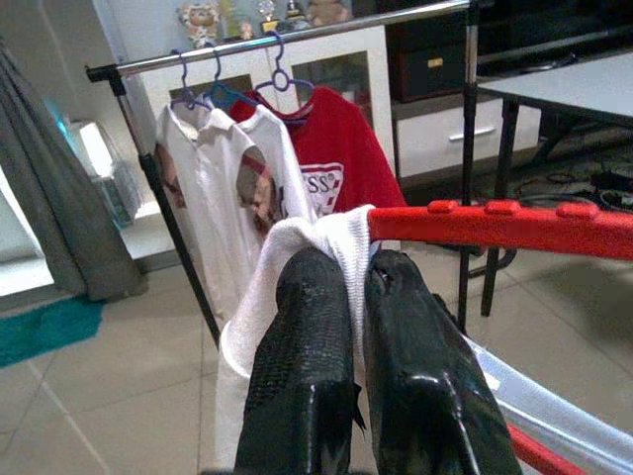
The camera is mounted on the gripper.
Input: The clothes rack located at (297, 35) is how far from the camera? Round it. Use a full sentence. It may not be in the frame, in which case answer skip.
Output: The clothes rack located at (297, 35) lies at roughly 74 cm from the camera.
Input: How far does the camera sit from point (522, 82)? Round it. Use a full sentence.
Output: The depth of point (522, 82) is 92 cm.
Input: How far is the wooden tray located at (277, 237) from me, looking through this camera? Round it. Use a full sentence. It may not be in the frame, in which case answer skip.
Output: skip
